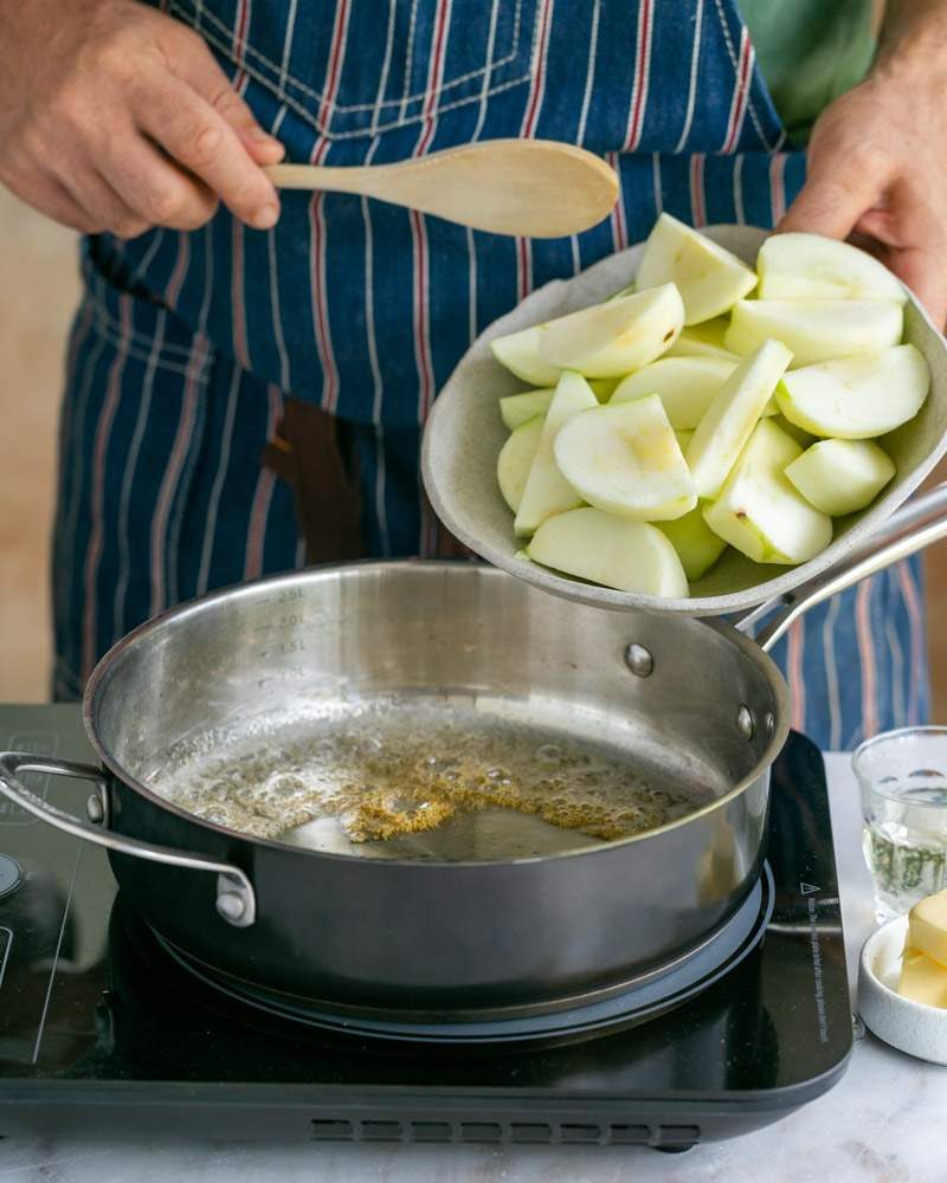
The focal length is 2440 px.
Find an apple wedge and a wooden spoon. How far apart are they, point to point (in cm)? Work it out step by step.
Apple wedge: at (815, 328), depth ≈ 105.2 cm
Wooden spoon: at (482, 185), depth ≈ 109.6 cm
Difference across the image ≈ 15.9 cm
Depth difference = 109.6 - 105.2 = 4.4 cm
Total distance = √(difference across the image² + depth difference²) = √(15.9² + 4.4²) = 16.5 cm
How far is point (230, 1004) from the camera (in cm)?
90.9
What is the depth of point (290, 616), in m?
1.103
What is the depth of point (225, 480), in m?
1.326
